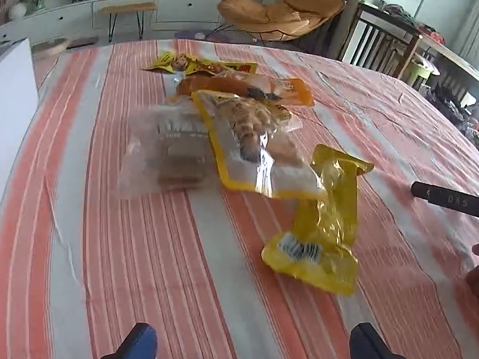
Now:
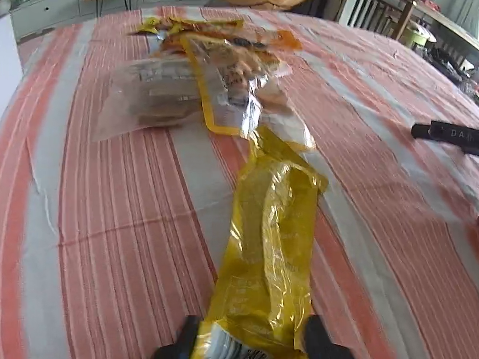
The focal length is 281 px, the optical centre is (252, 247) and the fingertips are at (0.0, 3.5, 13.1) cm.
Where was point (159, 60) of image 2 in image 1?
[176, 110]
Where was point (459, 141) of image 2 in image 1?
[455, 206]
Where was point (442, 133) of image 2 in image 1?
[440, 197]
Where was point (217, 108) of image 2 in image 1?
[231, 164]
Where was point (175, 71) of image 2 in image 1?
[193, 126]
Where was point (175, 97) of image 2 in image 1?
[194, 159]
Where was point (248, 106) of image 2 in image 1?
[260, 160]
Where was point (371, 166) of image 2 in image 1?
[370, 231]
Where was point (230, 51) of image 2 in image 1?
[240, 105]
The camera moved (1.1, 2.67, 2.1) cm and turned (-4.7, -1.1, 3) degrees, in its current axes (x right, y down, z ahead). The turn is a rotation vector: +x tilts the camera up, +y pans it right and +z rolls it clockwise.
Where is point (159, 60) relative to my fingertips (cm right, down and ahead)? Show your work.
Match in image 1: (176, 110)
Lens distortion: too large to triangulate
Depth ≈ 20.9 cm
Right of the camera ≈ -8.7 cm
Down from the camera ≈ -17.5 cm
From the fingertips = (right, down, depth) − fingertips = (-8.7, -17.5, 20.9) − (0.0, 3.5, 13.1) = (-8.7, -21.0, 7.8) cm
If I closed now, would that point be between the fingertips? no
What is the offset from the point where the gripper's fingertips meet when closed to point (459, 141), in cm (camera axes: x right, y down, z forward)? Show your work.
Match in image 1: (455, 206)
Lens distortion: too large to triangulate
Depth ≈ 18.7 cm
Right of the camera ≈ 18.5 cm
Down from the camera ≈ -9.5 cm
From the fingertips = (right, down, depth) − fingertips = (18.5, -9.5, 18.7) − (0.0, 3.5, 13.1) = (18.5, -13.0, 5.6) cm
If I closed now, would that point be between the fingertips? no
